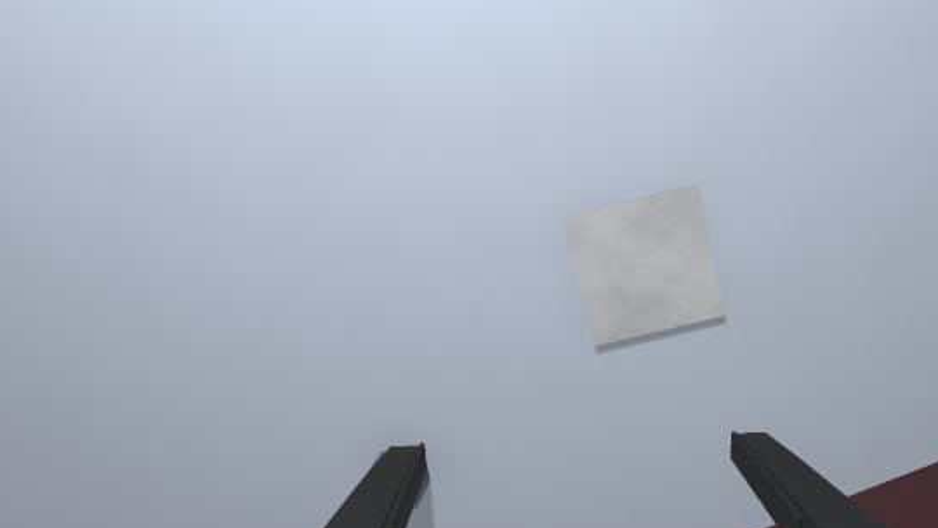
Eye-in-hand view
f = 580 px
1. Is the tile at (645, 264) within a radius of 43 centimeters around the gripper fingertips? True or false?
True.
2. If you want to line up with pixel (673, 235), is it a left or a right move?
right
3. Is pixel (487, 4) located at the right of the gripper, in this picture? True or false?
False.
